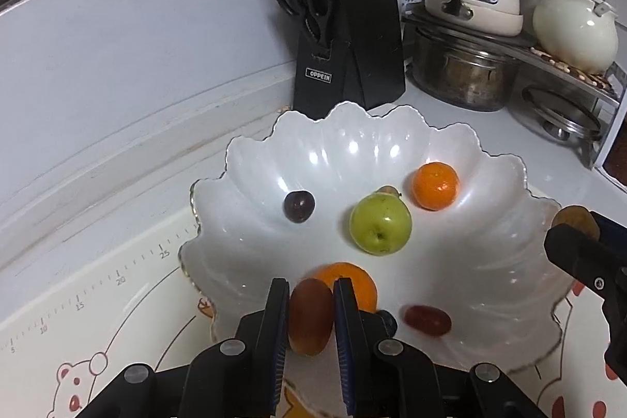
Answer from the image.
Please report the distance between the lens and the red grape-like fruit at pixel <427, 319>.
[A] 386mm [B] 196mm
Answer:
[B] 196mm
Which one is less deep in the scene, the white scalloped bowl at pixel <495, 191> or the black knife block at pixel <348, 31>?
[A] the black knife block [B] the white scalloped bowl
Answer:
[B] the white scalloped bowl
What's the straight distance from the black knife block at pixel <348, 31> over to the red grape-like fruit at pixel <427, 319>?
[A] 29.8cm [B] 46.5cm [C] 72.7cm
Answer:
[A] 29.8cm
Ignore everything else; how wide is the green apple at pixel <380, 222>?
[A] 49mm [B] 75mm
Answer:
[A] 49mm
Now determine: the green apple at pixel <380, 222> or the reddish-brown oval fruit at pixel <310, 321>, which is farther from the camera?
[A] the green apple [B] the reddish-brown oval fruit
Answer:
[A] the green apple
